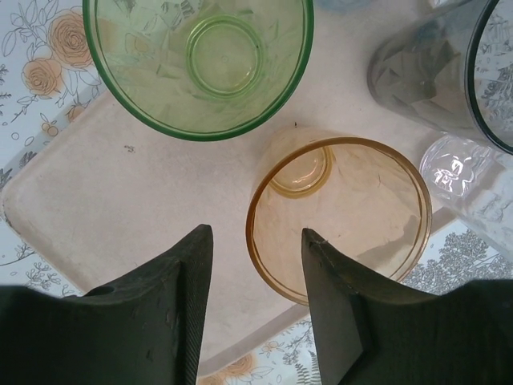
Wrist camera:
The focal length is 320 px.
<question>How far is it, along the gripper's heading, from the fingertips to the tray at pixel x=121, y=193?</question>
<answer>Counting only the direction the gripper points, the tray at pixel x=121, y=193 is ahead of the jaw tips by 9.5 cm.</answer>
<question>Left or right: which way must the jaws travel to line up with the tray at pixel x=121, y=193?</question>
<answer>The lateral correction needed for the tray at pixel x=121, y=193 is to the left.</answer>
